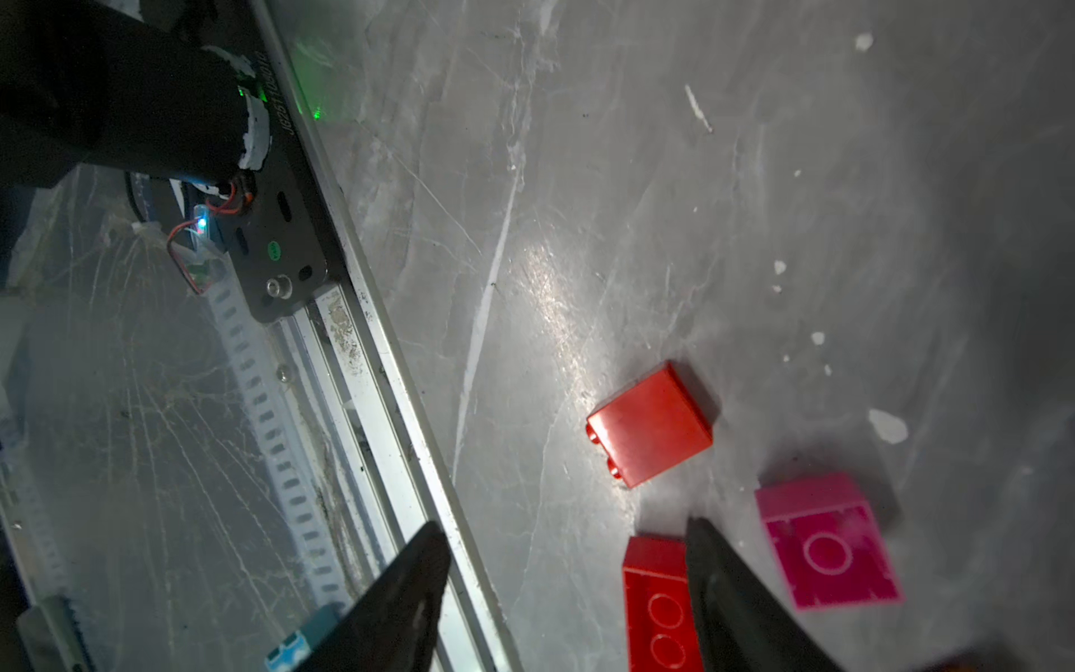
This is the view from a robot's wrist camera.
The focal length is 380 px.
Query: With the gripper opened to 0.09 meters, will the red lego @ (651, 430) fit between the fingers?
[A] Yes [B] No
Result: [A] Yes
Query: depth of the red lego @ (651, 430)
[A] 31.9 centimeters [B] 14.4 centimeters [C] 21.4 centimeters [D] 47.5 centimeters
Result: [B] 14.4 centimeters
